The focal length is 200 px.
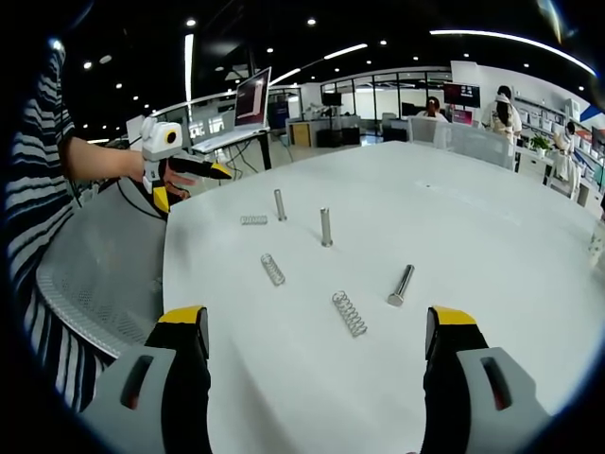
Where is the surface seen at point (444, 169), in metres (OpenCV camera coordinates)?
(0.473, -0.191, 0.567)

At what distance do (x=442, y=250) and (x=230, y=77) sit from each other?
5692 millimetres

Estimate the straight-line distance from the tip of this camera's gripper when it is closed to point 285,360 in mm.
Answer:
69

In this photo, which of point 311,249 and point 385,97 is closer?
point 311,249

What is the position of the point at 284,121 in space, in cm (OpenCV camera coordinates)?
(-70.6, -285.8, 502.9)

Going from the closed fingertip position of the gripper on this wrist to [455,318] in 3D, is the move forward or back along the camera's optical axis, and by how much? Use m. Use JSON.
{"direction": "back", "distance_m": 0.055}

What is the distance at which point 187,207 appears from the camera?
1.642 feet

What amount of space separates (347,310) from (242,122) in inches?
34.67

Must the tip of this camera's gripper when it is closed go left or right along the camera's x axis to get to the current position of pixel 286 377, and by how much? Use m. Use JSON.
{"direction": "left", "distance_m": 0.023}

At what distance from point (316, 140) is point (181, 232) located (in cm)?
504.8

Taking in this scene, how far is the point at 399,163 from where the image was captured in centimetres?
64.1

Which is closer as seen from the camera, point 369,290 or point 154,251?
point 369,290

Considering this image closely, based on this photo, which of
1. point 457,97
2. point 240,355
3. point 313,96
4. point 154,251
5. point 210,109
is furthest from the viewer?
point 313,96

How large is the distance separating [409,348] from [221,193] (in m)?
0.59

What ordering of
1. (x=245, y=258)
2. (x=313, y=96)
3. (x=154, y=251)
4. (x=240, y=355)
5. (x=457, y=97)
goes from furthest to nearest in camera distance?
(x=313, y=96) → (x=457, y=97) → (x=154, y=251) → (x=245, y=258) → (x=240, y=355)

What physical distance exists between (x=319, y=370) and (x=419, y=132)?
2.69m

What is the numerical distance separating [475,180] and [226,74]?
5577mm

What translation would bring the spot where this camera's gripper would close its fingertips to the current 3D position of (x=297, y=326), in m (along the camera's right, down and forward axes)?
(-0.016, 0.040, 0.054)

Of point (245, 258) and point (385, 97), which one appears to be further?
point (385, 97)

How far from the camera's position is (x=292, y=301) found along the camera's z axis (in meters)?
0.21

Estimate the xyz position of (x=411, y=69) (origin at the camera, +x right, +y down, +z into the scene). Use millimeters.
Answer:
(2516, -3812, 3335)

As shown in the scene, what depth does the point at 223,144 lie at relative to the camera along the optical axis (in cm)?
58.5

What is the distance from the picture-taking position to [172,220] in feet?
1.43

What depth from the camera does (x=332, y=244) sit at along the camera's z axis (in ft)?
0.95

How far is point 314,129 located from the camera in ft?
15.54

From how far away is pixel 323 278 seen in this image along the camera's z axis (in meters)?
0.23

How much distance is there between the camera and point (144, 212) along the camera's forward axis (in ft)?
1.22
